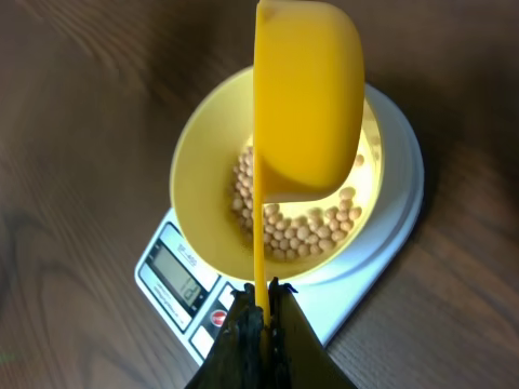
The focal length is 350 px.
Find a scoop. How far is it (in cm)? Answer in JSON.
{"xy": [308, 80], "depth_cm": 9.8}
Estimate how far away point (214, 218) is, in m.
0.21
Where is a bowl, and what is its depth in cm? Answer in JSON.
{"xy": [215, 139], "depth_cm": 22.1}
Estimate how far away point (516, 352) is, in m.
0.18
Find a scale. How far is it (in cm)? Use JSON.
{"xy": [186, 291], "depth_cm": 26.0}
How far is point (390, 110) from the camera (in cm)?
20.6
